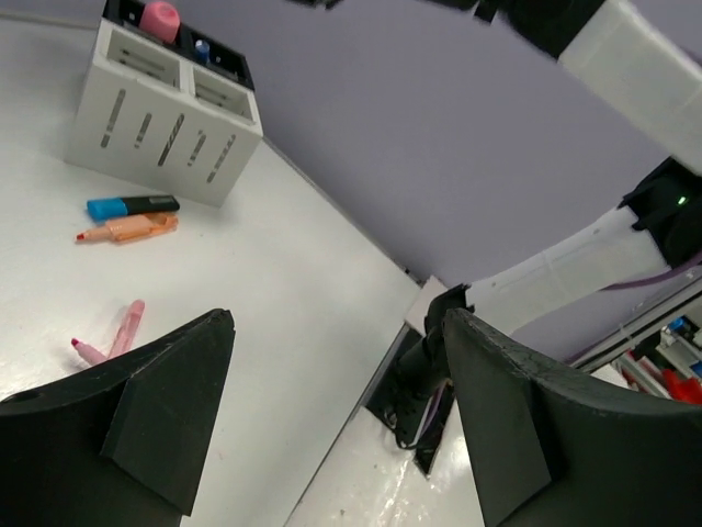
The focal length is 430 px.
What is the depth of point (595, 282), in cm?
43.0
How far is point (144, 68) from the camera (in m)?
0.51
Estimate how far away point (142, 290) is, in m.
0.43
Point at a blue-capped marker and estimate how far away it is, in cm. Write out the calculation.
Location: (113, 208)
Edge pixels: (88, 212), (178, 202)
Apparent size = sqrt((178 - 88)**2 + (212 - 202)**2) = 91 px
Actual size ~ 10.1 cm
Distance = focal length * actual size / apparent size = 430 * 10.1 / 91 = 47.7 cm
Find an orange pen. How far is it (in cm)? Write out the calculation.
Location: (143, 225)
Edge pixels: (76, 235), (176, 222)
Apparent size = sqrt((176 - 76)**2 + (235 - 222)**2) = 101 px
Actual size ~ 11.0 cm
Distance = focal length * actual size / apparent size = 430 * 11.0 / 101 = 46.8 cm
